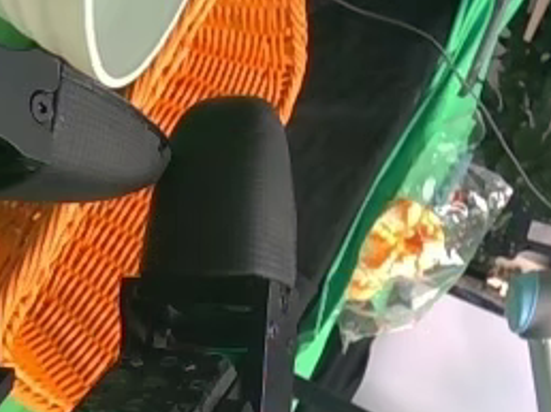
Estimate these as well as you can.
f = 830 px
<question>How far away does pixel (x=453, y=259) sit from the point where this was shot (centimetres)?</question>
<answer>101.1</answer>
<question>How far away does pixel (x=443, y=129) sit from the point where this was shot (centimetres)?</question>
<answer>108.9</answer>
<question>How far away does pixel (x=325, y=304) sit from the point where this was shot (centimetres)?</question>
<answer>96.9</answer>
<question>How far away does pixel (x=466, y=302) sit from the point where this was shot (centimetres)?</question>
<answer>185.5</answer>
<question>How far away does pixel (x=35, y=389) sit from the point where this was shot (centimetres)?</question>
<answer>36.9</answer>
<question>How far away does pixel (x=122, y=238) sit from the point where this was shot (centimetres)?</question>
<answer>50.2</answer>
